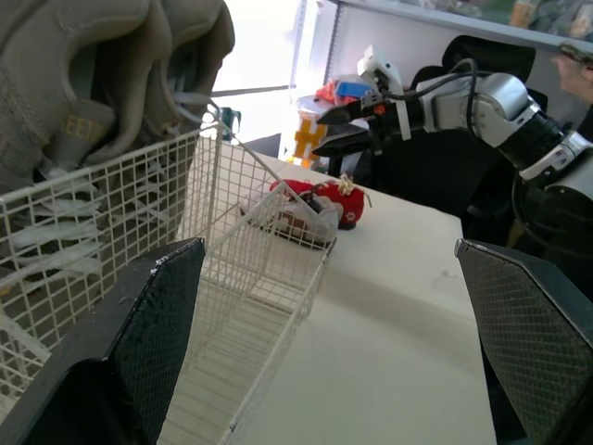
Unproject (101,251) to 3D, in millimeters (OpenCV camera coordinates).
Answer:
(-138, 21, 253)

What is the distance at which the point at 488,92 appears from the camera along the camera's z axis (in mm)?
374

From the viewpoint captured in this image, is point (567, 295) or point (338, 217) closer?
point (567, 295)

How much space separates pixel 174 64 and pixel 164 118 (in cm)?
3.8

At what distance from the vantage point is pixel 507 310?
0.255ft

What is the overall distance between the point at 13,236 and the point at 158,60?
13.7cm

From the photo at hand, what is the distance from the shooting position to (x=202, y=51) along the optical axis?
0.263 m

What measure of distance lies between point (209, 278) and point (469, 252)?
0.339 m

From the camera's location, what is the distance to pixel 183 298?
0.273 ft

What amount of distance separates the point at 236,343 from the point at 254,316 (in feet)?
0.140

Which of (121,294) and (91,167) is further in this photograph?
(91,167)

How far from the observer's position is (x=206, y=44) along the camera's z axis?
257 millimetres

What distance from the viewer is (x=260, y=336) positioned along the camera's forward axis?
1.219 feet

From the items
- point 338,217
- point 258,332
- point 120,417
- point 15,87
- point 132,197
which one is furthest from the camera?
point 338,217

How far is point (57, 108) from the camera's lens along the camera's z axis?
17.4 centimetres

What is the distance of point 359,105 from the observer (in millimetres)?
444

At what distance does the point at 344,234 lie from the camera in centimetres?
60.5

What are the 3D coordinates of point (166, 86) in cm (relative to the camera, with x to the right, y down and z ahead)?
(-9.0, -9.1, 24.5)

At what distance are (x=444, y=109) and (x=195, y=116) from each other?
0.921 ft

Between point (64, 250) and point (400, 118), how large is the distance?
35.6cm

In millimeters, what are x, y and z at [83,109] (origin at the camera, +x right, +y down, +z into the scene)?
(-121, -63, 203)

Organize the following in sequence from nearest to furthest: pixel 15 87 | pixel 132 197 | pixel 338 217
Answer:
pixel 15 87 < pixel 132 197 < pixel 338 217

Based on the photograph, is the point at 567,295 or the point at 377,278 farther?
the point at 377,278
